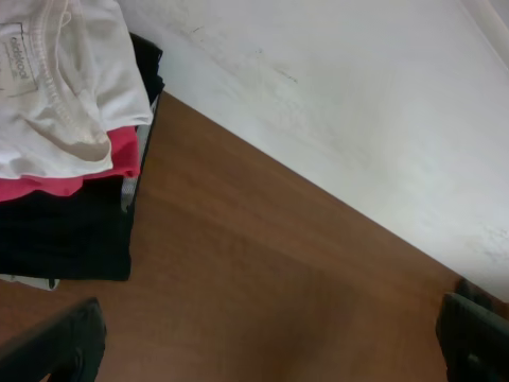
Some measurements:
<question>how far do I still have to push forward to be even with the white cloth seen at [37, 83]
(A) 6 in
(B) 13 in
(C) 9 in
(D) 18 in</question>
<answer>C</answer>
<question>Camera frame question: should the TCP go up or down to point at the white cloth seen at [37, 83]?
(A) up
(B) down</question>
<answer>A</answer>
<question>Exercise: find the lateral displacement from the fingertips to the white cloth seen at [37, 83].
(A) right: 8 in
(B) left: 8 in</question>
<answer>B</answer>
